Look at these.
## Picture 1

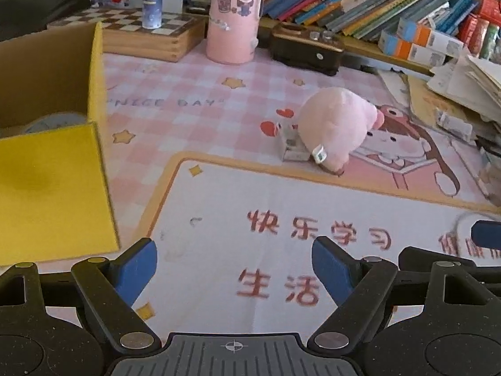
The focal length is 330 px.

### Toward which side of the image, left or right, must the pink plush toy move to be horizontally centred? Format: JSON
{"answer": "left"}

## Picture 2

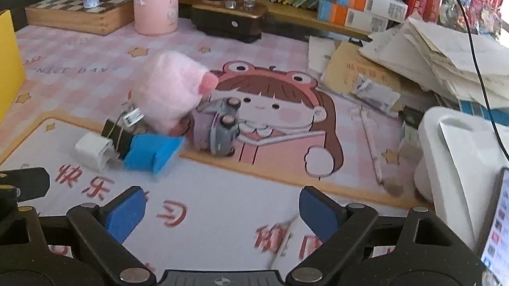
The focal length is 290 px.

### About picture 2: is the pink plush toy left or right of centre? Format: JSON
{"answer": "left"}

